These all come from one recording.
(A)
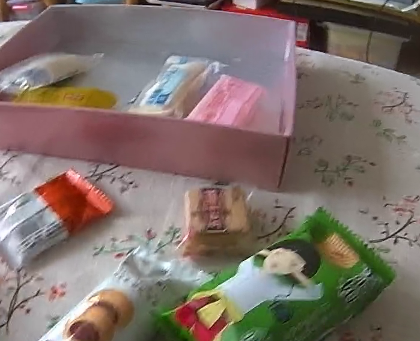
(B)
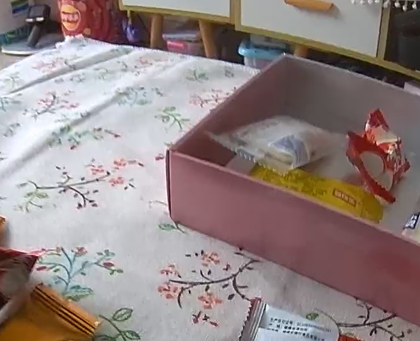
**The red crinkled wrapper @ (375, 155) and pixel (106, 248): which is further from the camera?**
the red crinkled wrapper @ (375, 155)

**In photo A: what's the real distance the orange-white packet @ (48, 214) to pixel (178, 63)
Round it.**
0.18 m

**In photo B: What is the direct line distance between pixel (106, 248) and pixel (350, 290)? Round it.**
0.13 m

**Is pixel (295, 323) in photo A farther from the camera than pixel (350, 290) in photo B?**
no

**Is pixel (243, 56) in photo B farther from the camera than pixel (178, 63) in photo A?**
yes

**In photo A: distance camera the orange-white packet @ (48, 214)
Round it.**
0.26 m

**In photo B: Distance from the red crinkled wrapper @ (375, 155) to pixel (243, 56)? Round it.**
1.06 m

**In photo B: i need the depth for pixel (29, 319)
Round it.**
0.18 m

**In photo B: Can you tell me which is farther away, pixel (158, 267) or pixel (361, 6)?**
pixel (361, 6)

